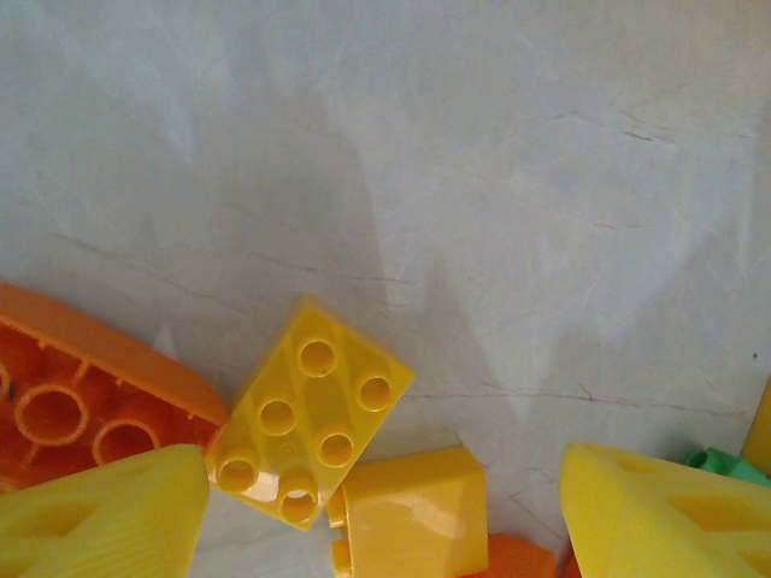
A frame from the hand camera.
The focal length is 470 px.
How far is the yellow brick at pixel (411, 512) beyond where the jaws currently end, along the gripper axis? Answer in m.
0.018

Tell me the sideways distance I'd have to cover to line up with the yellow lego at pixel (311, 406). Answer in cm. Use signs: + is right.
-1.6

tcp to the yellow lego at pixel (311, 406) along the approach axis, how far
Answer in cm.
1.9

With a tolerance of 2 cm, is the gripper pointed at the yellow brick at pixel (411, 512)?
nope

